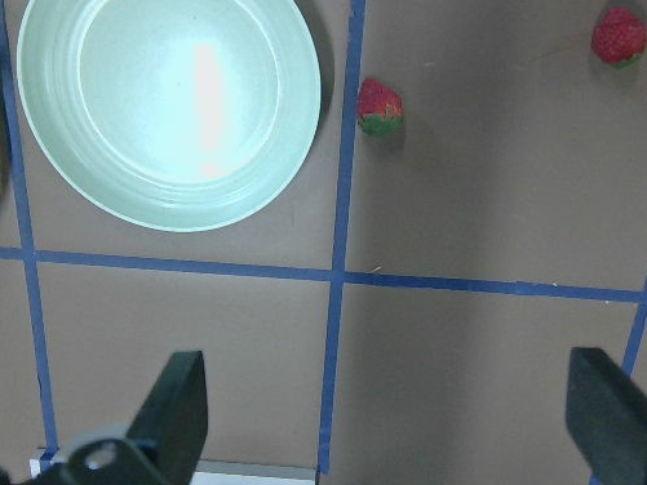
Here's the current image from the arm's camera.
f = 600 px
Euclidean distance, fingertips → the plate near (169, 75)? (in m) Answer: around 0.307 m
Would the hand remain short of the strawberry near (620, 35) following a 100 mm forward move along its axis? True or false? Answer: true
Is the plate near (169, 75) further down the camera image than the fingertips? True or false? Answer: false
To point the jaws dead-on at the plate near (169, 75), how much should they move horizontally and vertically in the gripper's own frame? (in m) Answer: 0.133 m to the left, then 0.079 m up
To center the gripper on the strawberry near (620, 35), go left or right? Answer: right
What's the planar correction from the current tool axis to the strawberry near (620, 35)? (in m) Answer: 0.152 m to the right, then 0.102 m up
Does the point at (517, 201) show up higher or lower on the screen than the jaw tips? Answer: higher
